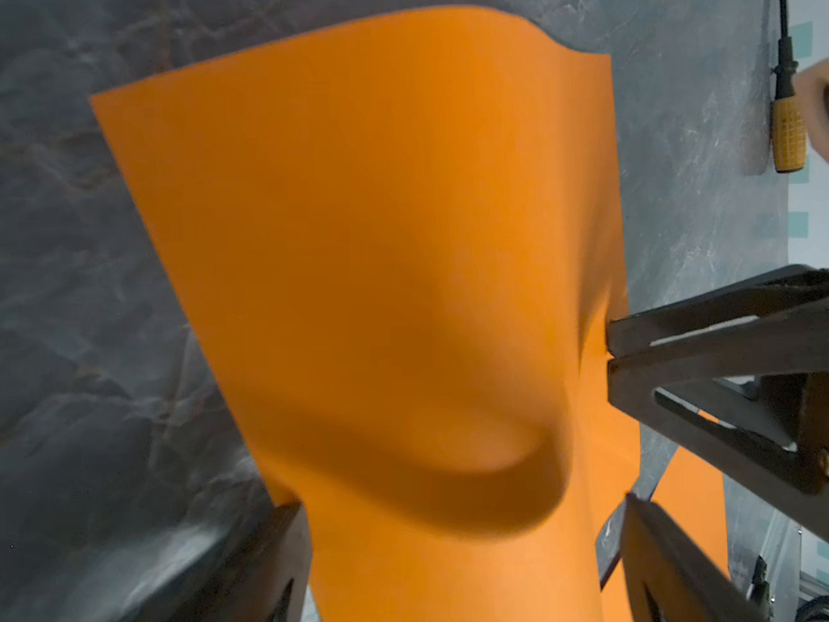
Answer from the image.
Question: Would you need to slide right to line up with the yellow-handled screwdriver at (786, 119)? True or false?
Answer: True.

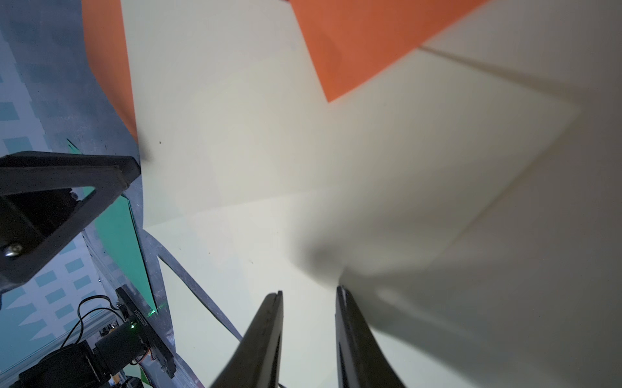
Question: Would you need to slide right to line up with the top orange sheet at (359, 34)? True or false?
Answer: True.

